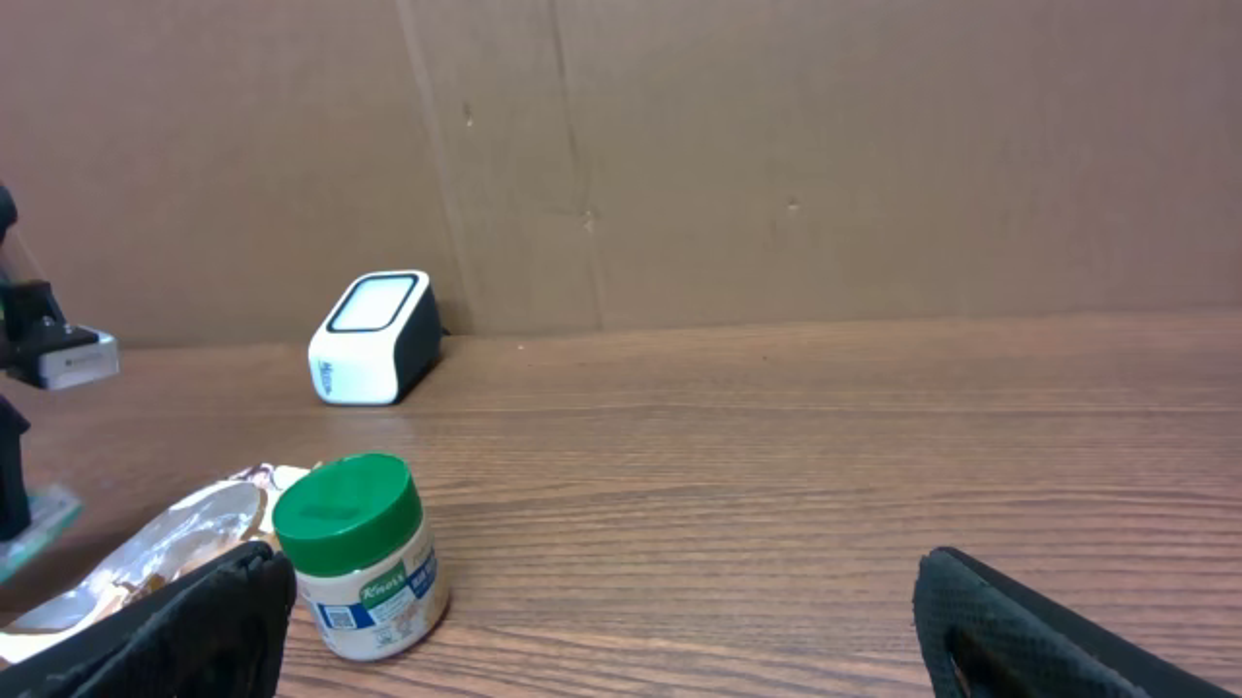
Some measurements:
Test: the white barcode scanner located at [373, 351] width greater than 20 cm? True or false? False
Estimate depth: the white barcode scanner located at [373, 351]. About 55.5 cm
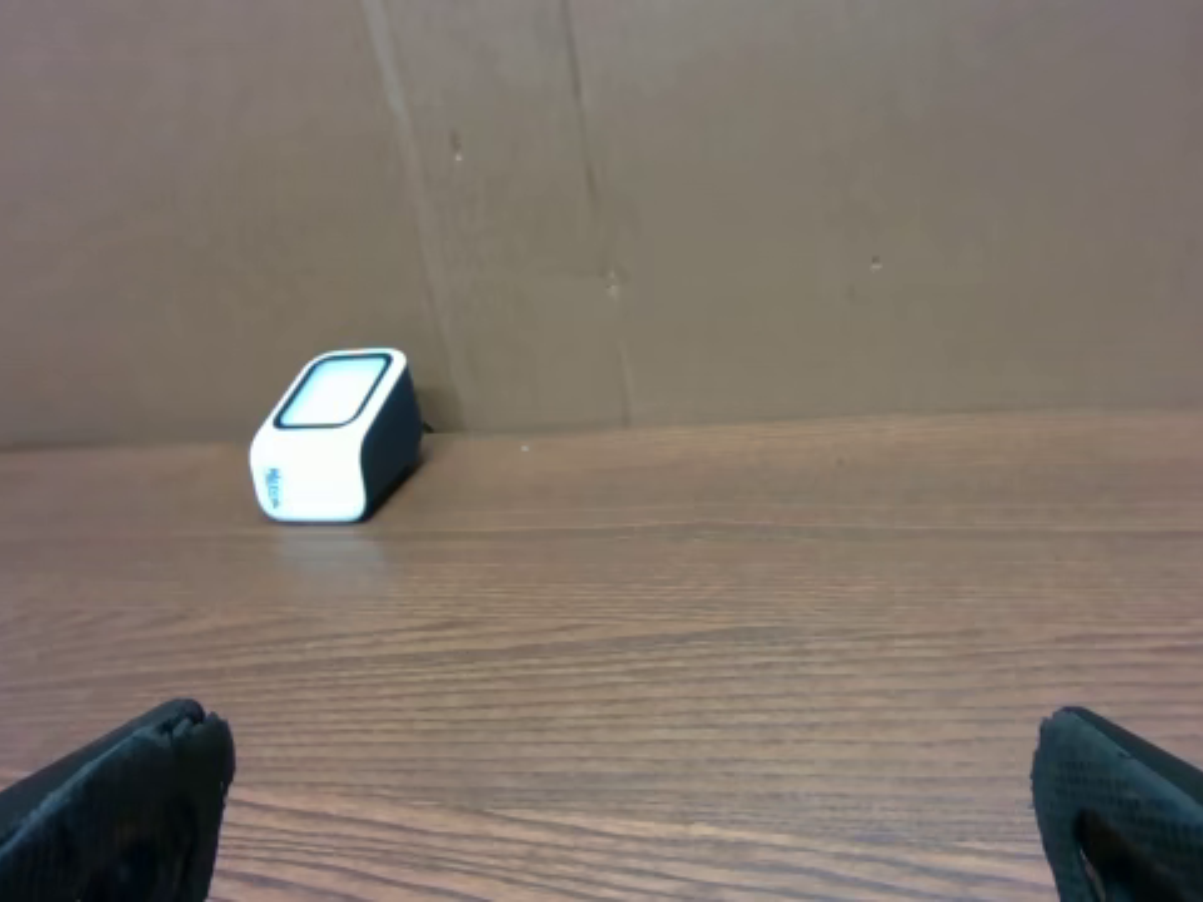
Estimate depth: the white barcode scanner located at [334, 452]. About 55.5 cm
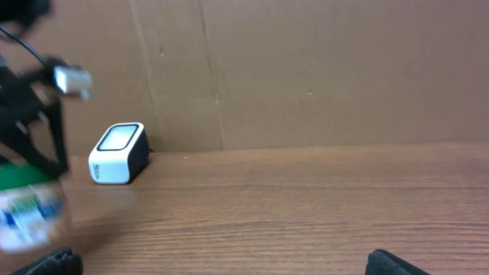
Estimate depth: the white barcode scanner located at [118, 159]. About 55.4 cm
